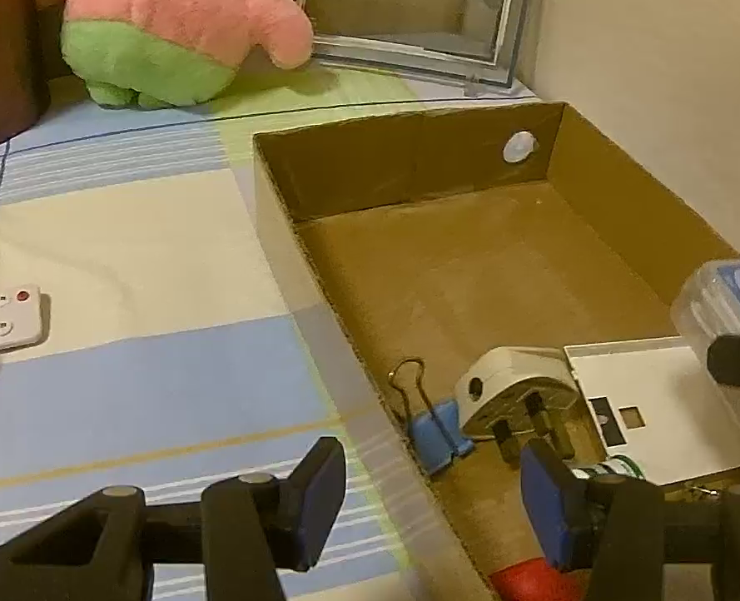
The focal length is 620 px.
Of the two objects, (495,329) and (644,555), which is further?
(495,329)

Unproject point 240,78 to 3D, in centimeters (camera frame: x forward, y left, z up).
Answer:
(50.1, 11.4, 18.8)

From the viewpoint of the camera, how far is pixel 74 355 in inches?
11.32

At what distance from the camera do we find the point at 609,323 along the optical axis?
32.9cm

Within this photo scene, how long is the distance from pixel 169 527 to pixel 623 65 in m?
0.469

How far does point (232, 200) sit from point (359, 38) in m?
0.231

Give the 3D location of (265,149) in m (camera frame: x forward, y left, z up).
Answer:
(0.325, 0.057, 0.081)

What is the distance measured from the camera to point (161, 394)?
276mm

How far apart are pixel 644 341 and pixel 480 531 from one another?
14.2 cm

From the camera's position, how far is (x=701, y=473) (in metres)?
0.251

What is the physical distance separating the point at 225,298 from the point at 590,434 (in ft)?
0.646

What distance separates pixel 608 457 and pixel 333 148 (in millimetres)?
218

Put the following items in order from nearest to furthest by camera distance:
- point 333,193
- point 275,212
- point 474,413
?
point 474,413, point 275,212, point 333,193

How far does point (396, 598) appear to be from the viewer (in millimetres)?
216

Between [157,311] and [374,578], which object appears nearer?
[374,578]

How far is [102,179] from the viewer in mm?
395

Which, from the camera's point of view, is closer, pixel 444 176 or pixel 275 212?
pixel 275 212

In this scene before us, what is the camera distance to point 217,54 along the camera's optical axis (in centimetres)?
43.2

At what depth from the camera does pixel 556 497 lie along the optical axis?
0.358 feet

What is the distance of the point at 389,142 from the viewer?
14.00 inches

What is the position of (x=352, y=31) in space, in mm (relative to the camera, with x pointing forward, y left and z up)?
(522, 20, 241)

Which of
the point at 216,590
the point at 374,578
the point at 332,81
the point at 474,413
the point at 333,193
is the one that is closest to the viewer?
the point at 216,590

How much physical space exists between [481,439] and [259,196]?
0.169m
